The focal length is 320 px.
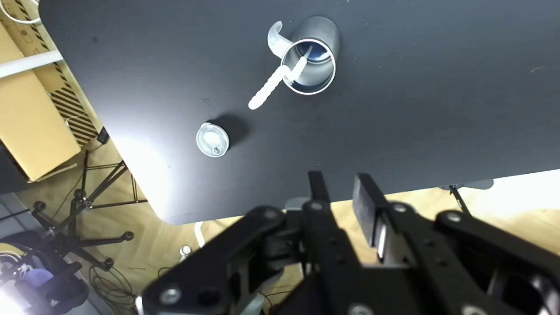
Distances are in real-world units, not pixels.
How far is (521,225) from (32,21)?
2599mm

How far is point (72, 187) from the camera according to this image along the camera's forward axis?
2.043 m

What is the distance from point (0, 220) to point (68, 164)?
3.075ft

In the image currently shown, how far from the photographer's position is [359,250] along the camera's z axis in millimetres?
1925

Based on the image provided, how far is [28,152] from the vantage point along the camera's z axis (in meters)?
1.404

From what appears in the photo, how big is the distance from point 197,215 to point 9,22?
132.9 cm

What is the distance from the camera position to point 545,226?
1644mm

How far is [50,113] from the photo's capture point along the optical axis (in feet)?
4.863

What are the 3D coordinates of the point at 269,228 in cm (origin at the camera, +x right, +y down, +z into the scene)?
(-0.4, 2.4, 11.2)

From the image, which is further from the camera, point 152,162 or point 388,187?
point 152,162

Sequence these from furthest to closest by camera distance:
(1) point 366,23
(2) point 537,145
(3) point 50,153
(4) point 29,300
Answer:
(4) point 29,300 → (3) point 50,153 → (2) point 537,145 → (1) point 366,23

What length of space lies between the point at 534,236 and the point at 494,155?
130.9cm

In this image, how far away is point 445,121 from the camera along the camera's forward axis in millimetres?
732

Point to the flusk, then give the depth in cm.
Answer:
(320, 30), 57.9 cm

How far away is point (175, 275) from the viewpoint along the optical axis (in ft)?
0.290

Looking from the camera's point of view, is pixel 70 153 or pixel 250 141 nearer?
pixel 250 141

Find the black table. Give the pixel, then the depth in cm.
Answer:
[437,110], 72.3 cm

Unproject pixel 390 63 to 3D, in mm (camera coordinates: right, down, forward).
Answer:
(234, -205, 688)

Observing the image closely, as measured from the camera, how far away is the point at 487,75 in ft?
2.203
